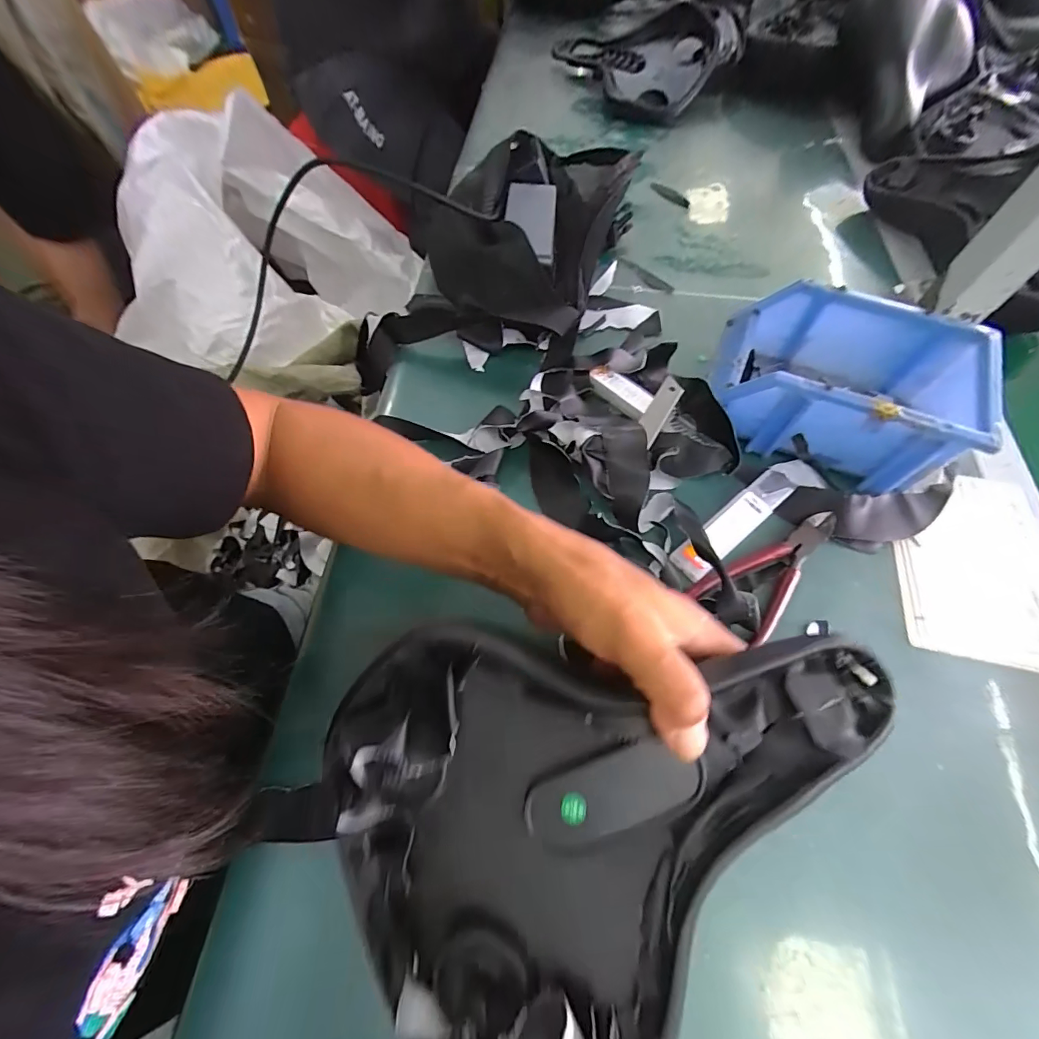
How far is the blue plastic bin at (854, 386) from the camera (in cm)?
35.7
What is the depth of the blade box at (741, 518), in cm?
33.4
